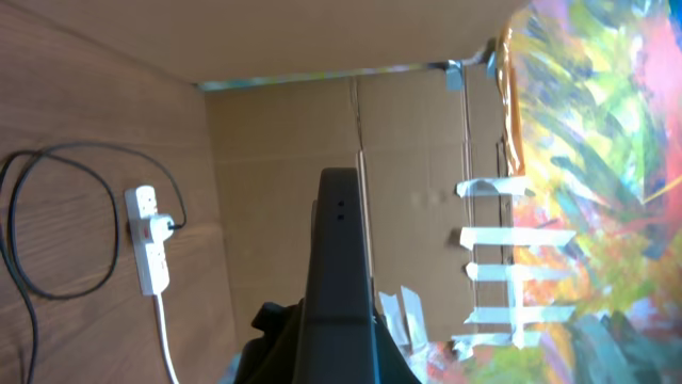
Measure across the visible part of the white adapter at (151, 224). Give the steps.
True size ≈ 21.0 cm
Edges: (144, 185), (163, 290)
Size in the image = √((163 − 144)² + (290 − 185)²) = 107 px
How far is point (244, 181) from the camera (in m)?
1.024
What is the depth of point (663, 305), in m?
1.014
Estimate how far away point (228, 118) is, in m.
1.007
